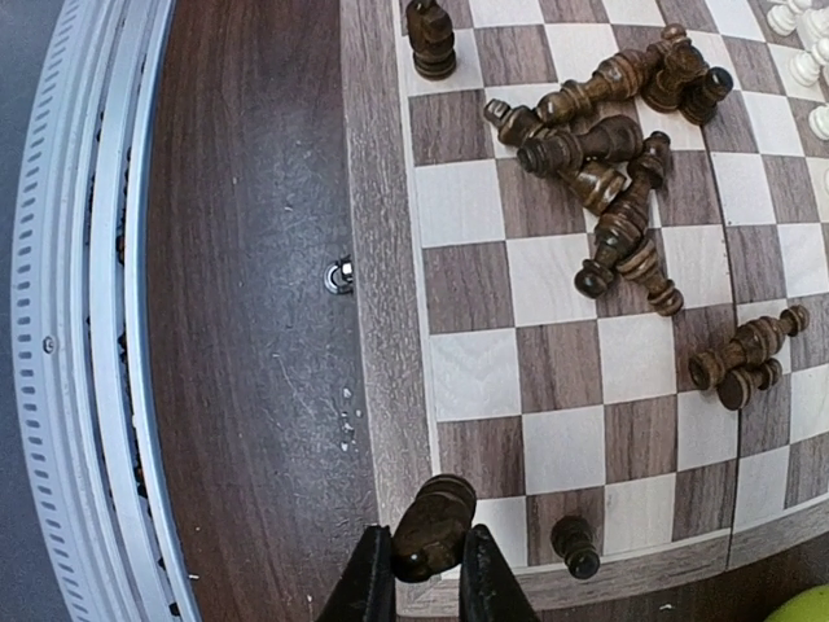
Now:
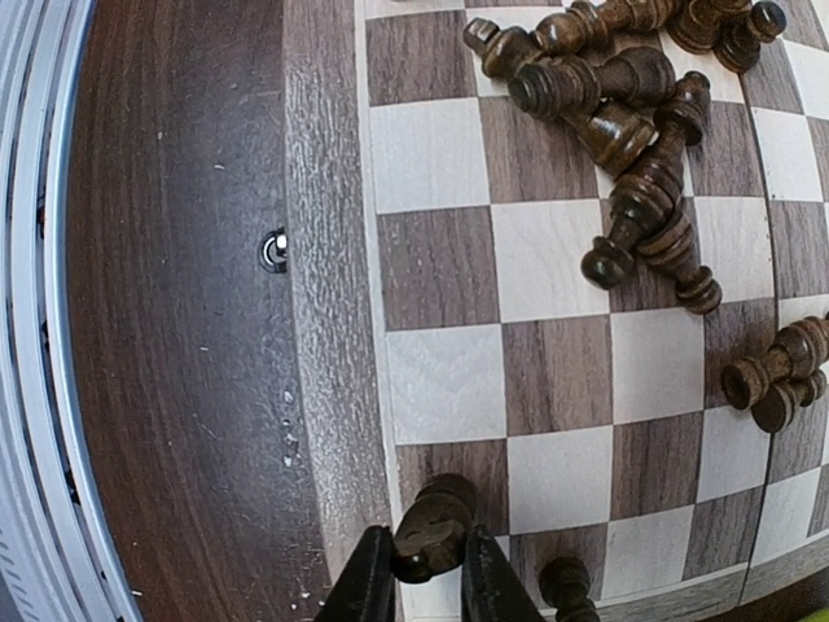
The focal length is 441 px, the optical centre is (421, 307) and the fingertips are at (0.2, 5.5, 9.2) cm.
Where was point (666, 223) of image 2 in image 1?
[636, 247]
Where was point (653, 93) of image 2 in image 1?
[625, 151]
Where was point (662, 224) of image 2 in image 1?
[633, 248]
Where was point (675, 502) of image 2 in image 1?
[659, 469]
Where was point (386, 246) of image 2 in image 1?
[429, 272]
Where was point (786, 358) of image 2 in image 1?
[740, 348]
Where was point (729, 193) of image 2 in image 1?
[691, 223]
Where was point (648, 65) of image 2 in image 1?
[619, 131]
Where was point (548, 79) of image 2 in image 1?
[544, 149]
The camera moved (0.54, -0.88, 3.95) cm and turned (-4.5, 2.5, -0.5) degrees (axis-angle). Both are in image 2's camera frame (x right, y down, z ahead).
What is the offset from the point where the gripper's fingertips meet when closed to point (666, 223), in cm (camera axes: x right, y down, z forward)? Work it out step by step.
Match in image 1: (636, 247)
Lens distortion: too large to triangulate
Depth by eye ~ 9.5 cm
Right of the camera ~ 6.0 cm
Down from the camera ~ -2.0 cm
Offset = (right, down, depth) - fingertips = (6.0, -2.0, 9.5) - (0.2, 5.5, 9.2) = (5.8, -7.5, 0.3) cm
Is that point where the fingertips would close? no
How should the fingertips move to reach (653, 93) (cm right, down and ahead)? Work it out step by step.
Match in image 1: (625, 151)
Lens distortion: too large to triangulate
Depth by eye ~ 9.1 cm
Right of the camera ~ 5.8 cm
Down from the camera ~ -5.4 cm
Offset = (right, down, depth) - fingertips = (5.8, -5.4, 9.1) - (0.2, 5.5, 9.2) = (5.6, -10.9, -0.1) cm
Is that point where the fingertips would close? no
